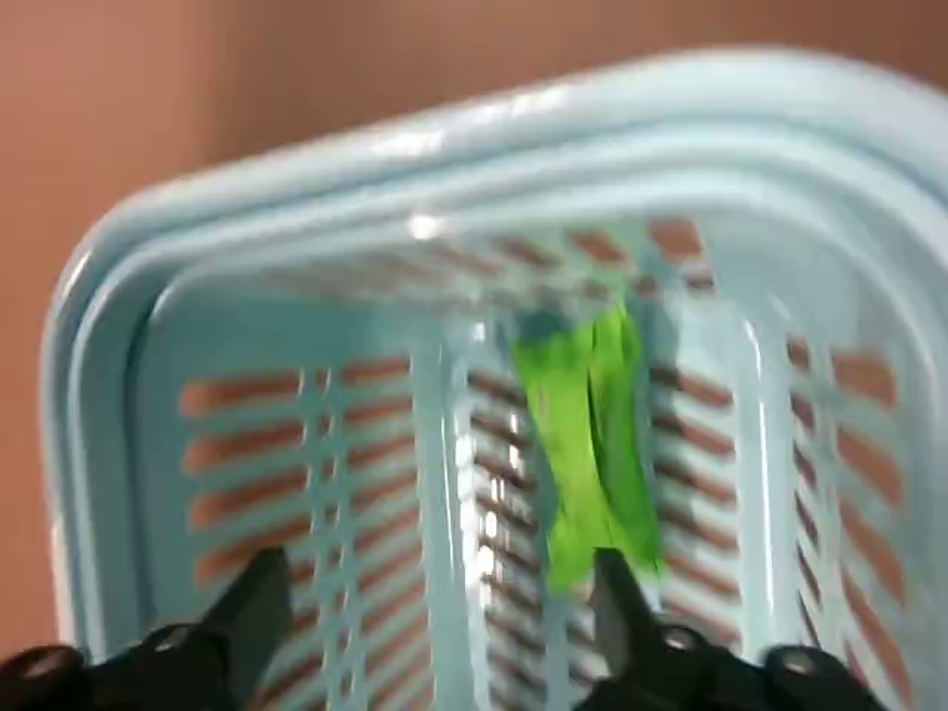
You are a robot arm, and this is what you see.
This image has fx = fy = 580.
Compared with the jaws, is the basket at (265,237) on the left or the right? left
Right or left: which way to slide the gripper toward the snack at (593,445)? right
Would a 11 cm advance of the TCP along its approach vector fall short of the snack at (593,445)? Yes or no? no
